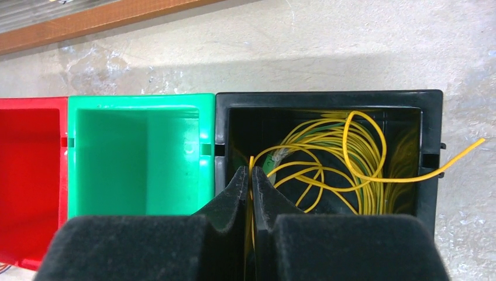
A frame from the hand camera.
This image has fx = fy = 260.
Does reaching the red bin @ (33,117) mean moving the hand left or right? Left, that's it.
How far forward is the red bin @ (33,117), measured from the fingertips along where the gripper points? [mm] Something like 74 millimetres.
